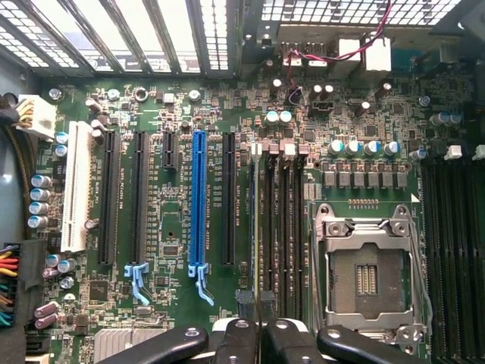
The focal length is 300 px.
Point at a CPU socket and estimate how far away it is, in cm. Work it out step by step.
Location: (367, 277)
Edges: (311, 275), (422, 277)
Apparent size = √((422 - 311)² + (277 - 275)²) = 111 px
True size ≈ 7.8 cm
Depth = focal length × true size / apparent size = 300 × 7.8 / 111 = 21.1 cm
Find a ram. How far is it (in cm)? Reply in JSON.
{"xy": [255, 227], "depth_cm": 20.4}
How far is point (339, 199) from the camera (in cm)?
21.3
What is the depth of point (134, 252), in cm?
19.8
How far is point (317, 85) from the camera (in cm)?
21.0
